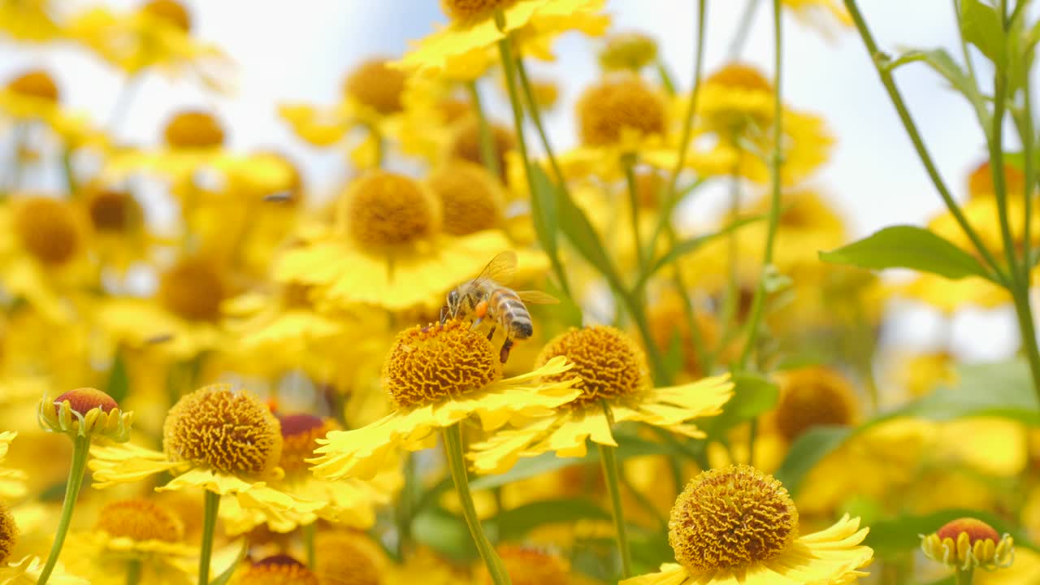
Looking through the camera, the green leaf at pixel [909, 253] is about 274 millimeters away.
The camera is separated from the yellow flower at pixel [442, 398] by 238 millimeters.
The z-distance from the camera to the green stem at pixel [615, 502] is 243 millimeters.
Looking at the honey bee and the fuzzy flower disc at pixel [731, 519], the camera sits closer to the fuzzy flower disc.
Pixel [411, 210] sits 349 millimeters from the camera.
